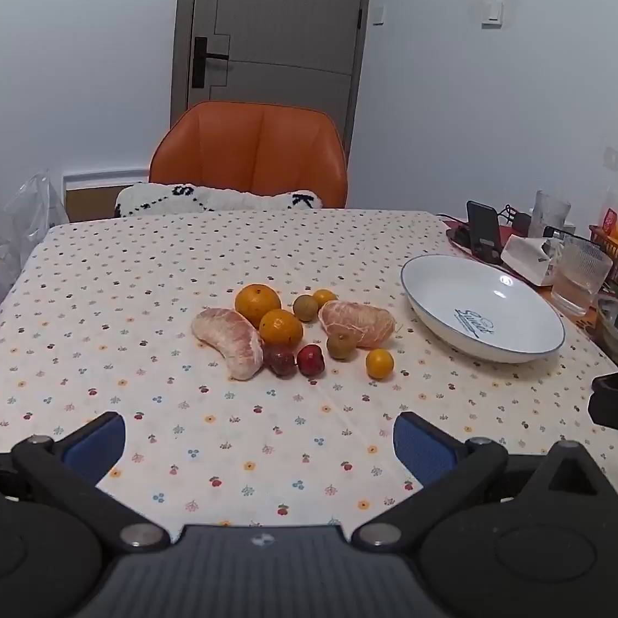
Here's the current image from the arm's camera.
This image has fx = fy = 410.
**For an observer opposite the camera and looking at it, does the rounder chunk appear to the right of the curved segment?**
no

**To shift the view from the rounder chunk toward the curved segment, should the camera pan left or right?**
left

